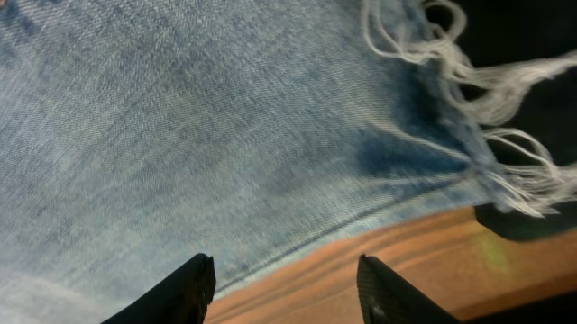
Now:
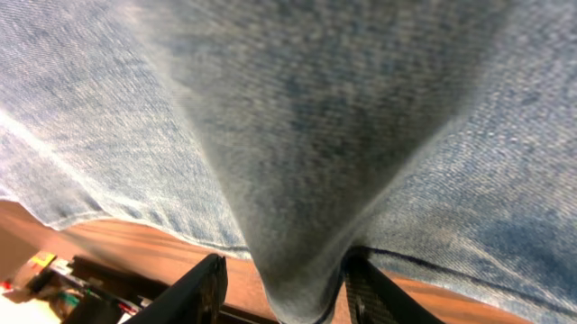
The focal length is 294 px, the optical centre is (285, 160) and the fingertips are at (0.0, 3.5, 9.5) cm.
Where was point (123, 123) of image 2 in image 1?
[106, 239]
